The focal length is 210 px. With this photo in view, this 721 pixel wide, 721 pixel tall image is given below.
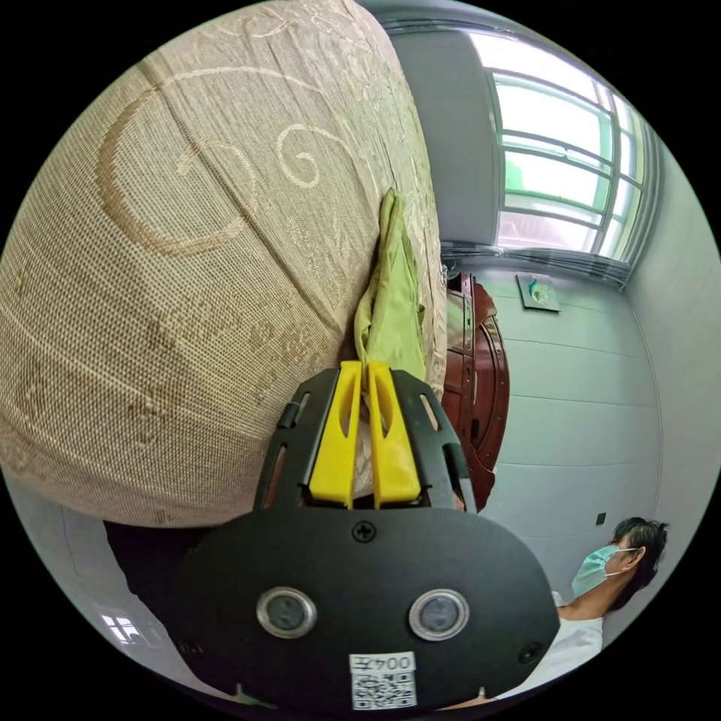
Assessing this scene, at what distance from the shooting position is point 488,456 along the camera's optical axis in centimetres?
153.9

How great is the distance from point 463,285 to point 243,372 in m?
2.718

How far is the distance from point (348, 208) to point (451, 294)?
92.02 inches

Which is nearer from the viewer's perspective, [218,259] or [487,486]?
[218,259]

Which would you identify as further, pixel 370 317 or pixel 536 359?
pixel 536 359

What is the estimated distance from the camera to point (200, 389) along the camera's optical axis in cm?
10.4

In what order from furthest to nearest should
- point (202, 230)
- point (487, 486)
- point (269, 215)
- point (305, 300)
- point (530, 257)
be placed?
point (530, 257) → point (487, 486) → point (305, 300) → point (269, 215) → point (202, 230)

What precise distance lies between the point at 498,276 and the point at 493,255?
0.971 ft

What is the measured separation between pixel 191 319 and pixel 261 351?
0.202ft

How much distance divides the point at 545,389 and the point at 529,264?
173.1 centimetres

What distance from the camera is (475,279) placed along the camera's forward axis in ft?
8.050

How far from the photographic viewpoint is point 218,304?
11.1cm

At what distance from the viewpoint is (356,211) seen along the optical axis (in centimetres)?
27.1

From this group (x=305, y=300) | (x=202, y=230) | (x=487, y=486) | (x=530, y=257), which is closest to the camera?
(x=202, y=230)

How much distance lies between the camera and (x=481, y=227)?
2.094 metres

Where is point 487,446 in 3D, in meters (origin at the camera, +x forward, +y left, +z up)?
(1.576, -1.064, -0.672)

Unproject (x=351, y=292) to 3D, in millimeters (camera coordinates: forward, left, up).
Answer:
(284, 17, 105)

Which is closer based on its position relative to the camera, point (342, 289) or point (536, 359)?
point (342, 289)

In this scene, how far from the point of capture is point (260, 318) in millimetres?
147

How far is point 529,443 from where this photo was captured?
154.5cm

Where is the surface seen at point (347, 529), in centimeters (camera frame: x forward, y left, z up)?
(4.7, 0.4, -4.3)

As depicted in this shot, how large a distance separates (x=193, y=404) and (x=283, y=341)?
0.091 m

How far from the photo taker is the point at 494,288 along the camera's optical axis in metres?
2.387
